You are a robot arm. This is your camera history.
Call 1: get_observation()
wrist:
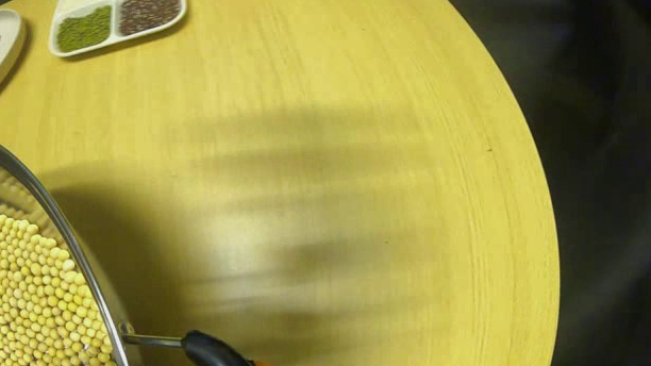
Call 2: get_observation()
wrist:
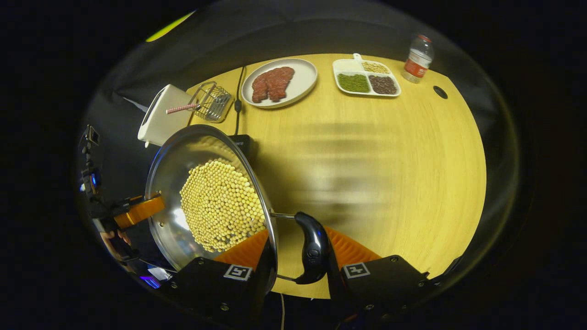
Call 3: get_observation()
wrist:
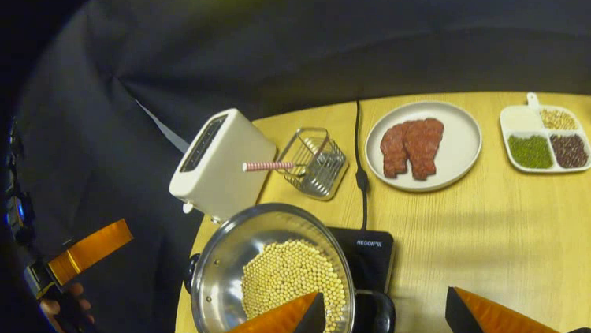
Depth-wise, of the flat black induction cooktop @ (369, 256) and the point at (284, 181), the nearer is the flat black induction cooktop @ (369, 256).
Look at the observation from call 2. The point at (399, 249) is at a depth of 195 millimeters.
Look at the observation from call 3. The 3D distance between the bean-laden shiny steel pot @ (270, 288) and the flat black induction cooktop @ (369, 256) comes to 148 millimeters.
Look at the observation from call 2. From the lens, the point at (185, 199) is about 214 millimeters away.
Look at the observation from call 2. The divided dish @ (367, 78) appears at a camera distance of 266 millimeters.
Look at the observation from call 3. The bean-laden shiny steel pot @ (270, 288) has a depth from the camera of 316 millimeters.
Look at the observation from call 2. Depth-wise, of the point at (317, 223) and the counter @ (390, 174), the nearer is the point at (317, 223).
